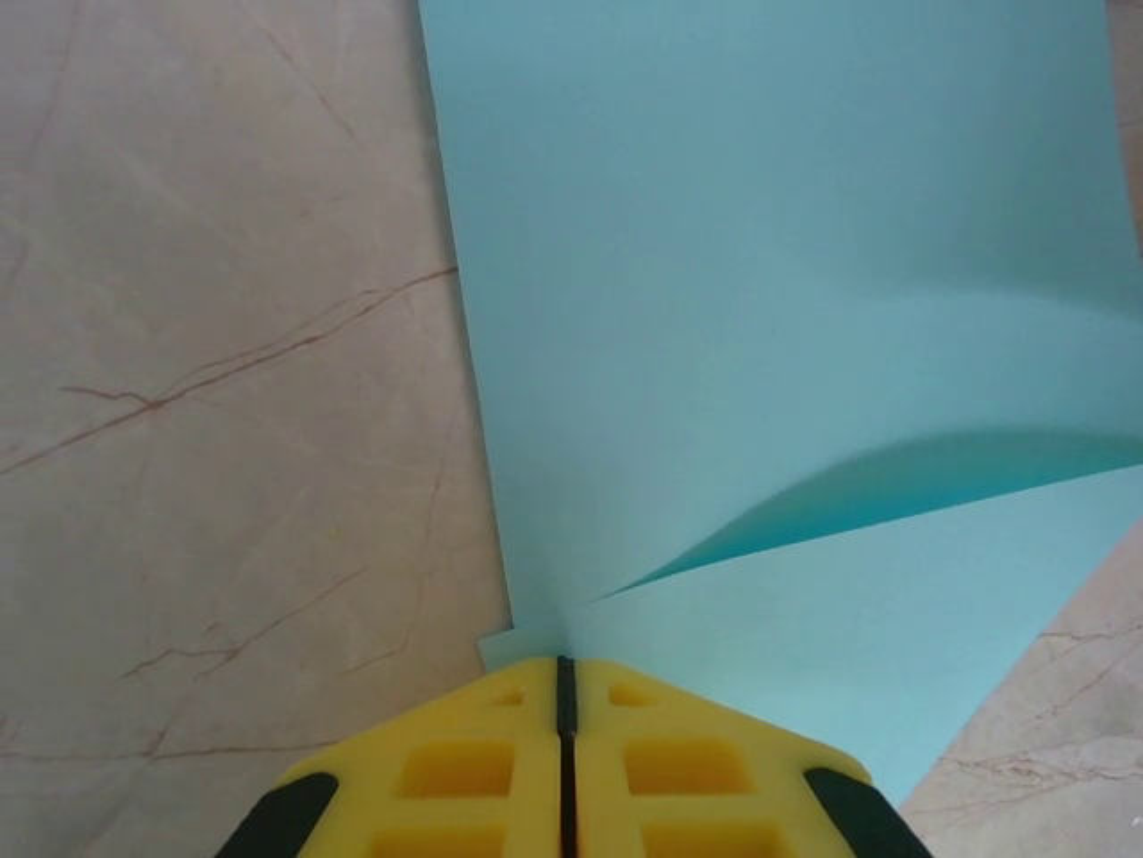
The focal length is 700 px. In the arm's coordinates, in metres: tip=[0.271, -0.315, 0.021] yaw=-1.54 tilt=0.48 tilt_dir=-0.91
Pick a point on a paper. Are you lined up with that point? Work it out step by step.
Paper: at (768, 306)
Going straight down, the gripper lands at: (561, 690)
Error right in the picture ≈ 0.029 m
Error up in the picture ≈ 0.051 m
Picture right, in the arm's axes = (cos(yaw), sin(yaw)) = (cos(-1.54), sin(-1.54)) = (0.031, -1.000)
Picture up, in the arm's axes = (-sin(yaw), cos(yaw)) = (1.000, 0.031)
Move = error right × picture right + error up × picture up = 0.029 × (0.031, -1.000) + 0.051 × (1.000, 0.031) = (0.052, -0.027) m
Target = tip + move = (0.271, -0.315) + (0.052, -0.027) = (0.323, -0.342) m
Distance to move = √(0.052² + (-0.027)²) = 0.059 m
Lined up (within 0.02 m)? 0.059 ≥ 0.02, so no
